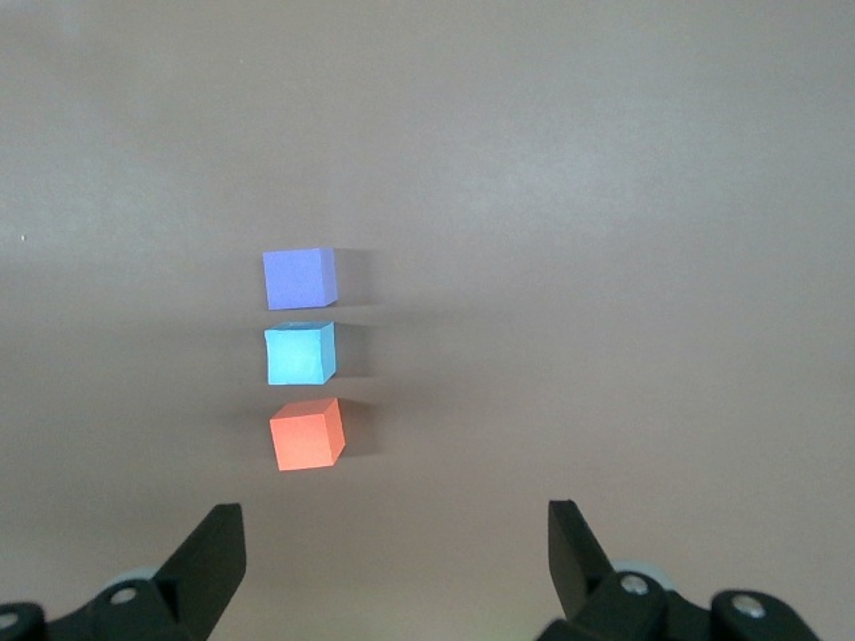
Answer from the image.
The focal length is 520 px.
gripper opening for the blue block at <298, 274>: 7.0 cm
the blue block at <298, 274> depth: 53.2 cm
